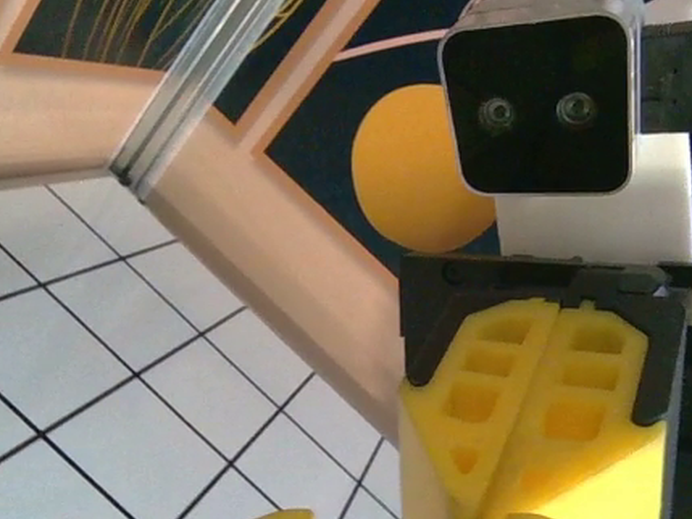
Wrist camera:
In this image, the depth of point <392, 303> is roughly 72.8 cm.
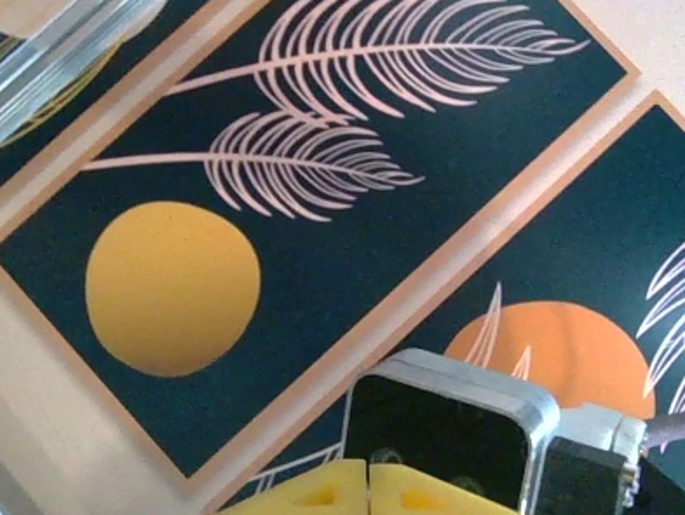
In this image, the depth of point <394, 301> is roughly 69.7 cm.
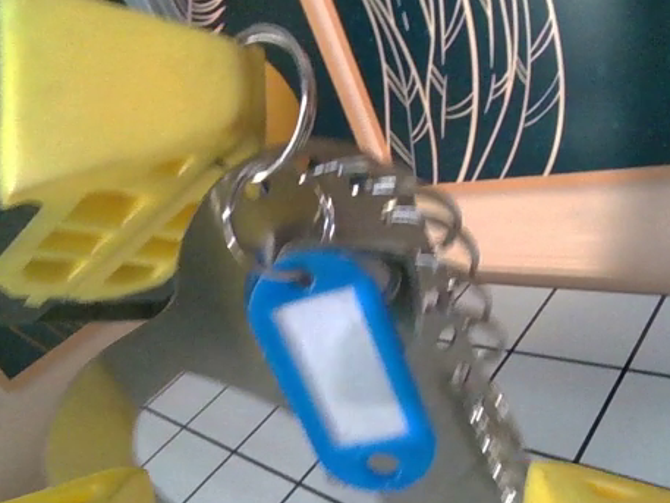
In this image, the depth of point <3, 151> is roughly 8.3 cm.
